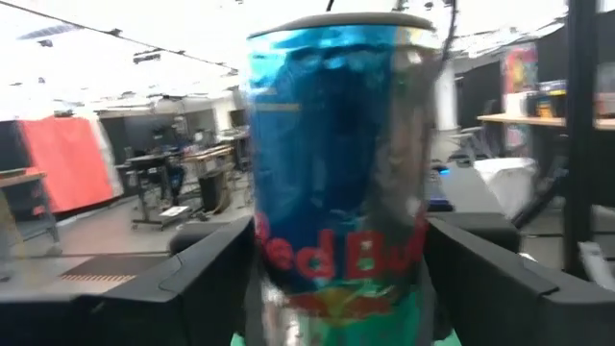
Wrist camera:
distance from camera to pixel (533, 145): 2.69 m
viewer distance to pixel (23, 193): 3.45 m
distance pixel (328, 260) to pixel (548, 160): 3.16 m
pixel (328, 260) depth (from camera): 0.08 m
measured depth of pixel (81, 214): 4.63 m
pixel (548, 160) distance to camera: 2.55 m
